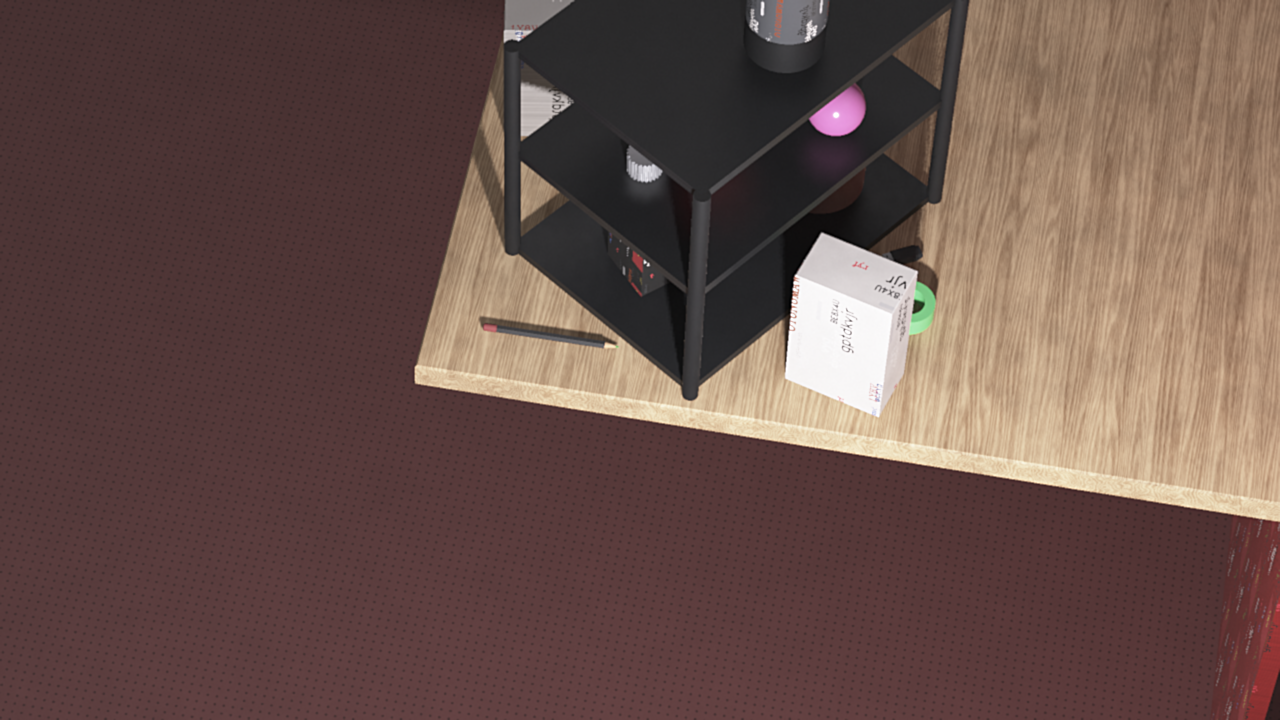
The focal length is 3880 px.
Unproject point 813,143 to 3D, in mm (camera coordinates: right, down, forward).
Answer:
(166, -208, 3718)

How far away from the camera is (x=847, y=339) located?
143.78 inches

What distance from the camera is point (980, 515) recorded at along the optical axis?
457.7 cm

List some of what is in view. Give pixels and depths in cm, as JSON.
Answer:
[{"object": "box", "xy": [850, 324], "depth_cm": 363.2}, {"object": "pencil", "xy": [547, 336], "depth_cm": 376.2}]

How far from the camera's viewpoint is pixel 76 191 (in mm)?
4833

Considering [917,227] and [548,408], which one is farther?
[548,408]

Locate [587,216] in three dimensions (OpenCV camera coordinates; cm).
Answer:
(-5.2, -14.2, 384.7)

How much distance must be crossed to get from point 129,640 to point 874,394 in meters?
1.138

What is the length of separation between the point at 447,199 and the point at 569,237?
3.370 feet

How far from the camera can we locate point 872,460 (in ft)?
15.159

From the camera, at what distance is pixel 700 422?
373.5 cm

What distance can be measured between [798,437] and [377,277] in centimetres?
115.6

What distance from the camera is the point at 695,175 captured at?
11.486ft

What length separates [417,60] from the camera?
497.5cm

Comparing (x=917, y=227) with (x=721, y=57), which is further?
(x=917, y=227)

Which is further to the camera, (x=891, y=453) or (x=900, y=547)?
(x=900, y=547)

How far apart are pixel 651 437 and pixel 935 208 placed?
0.842 metres

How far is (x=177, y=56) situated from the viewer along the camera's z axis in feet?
16.302
